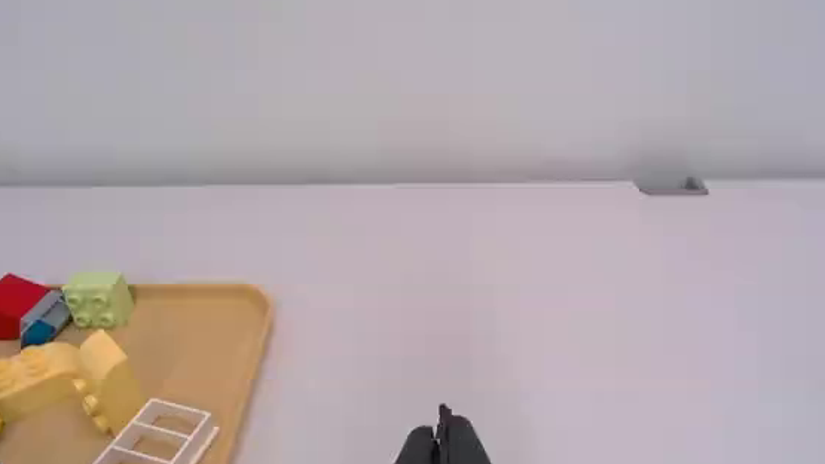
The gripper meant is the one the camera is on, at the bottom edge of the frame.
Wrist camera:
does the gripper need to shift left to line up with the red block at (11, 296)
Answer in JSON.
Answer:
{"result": true}
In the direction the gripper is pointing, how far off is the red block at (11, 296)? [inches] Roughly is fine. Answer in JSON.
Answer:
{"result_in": 10}
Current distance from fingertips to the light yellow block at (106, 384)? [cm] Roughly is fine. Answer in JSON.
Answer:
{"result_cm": 27}
